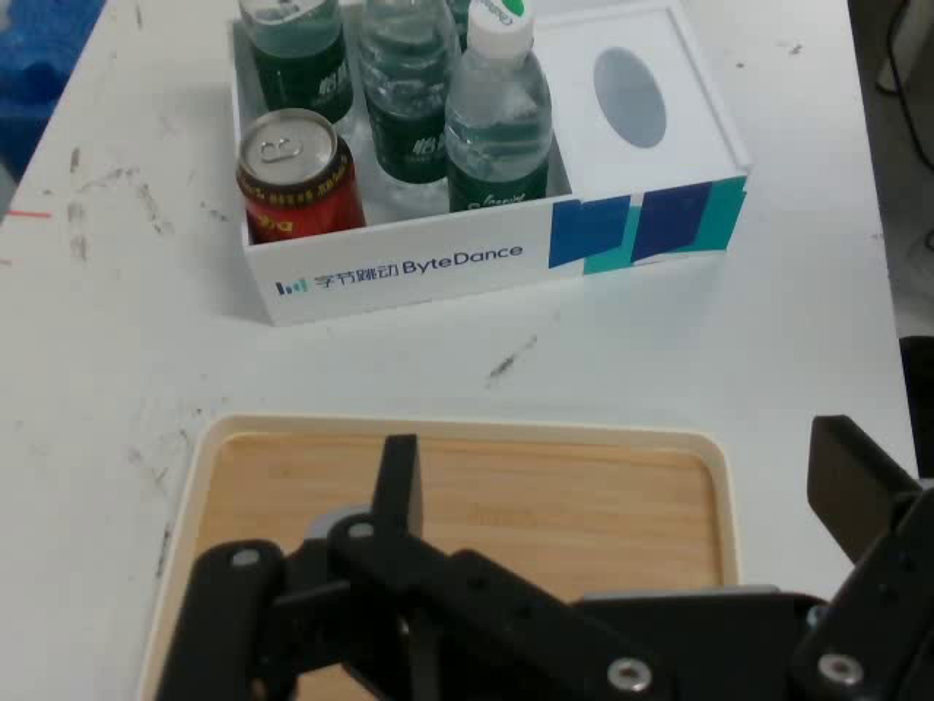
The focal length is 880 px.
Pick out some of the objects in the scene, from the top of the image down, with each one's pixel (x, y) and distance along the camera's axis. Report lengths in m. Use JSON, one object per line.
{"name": "blue plastic object", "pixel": [44, 41], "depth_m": 0.759}
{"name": "clear plastic water bottle", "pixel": [298, 46], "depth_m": 0.535}
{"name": "clear plastic water bottle", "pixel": [409, 50], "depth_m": 0.483}
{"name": "clear plastic water bottle", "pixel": [499, 124], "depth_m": 0.461}
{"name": "white ByteDance box", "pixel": [650, 162], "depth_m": 0.523}
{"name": "red soda can", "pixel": [296, 177], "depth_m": 0.469}
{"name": "wooden tray", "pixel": [575, 511], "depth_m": 0.486}

